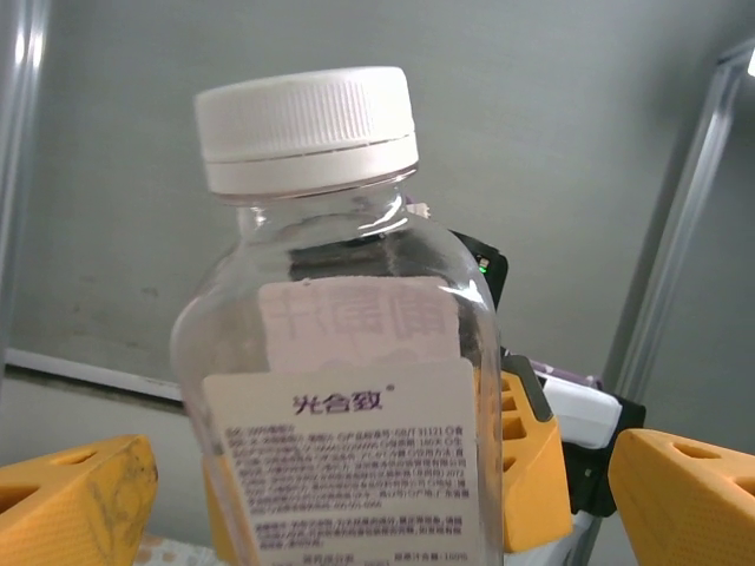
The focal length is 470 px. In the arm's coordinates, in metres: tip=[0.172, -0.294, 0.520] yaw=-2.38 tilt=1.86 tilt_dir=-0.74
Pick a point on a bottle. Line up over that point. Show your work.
Bottle: pixel (334, 347)
Spot straight below the gripper: (369, 509)
Error right in the image ≈ -0.013 m
Error up in the image ≈ -0.010 m (measured parallel to the ground, though from here the point appears above the landing spot)
Image right, in the arm's axes = (cos(yaw), sin(yaw)) = (cos(-2.38), sin(-2.38)) = (-0.724, -0.690)
Image up, in the arm's axes = (-sin(yaw), cos(yaw)) = (0.690, -0.724)
Move = error right × image right + error up × image up = -0.013 × (-0.724, -0.690) + (-0.010) × (0.690, -0.724) = (0.003, 0.016) m
New position = tip + move = (0.172, -0.294) + (0.003, 0.016) = (0.175, -0.278) m
Length of the move = √(0.003² + 0.016²) = 0.016 m
Lined up before the move (within 0.02 m)? 0.016 < 0.02, so yes
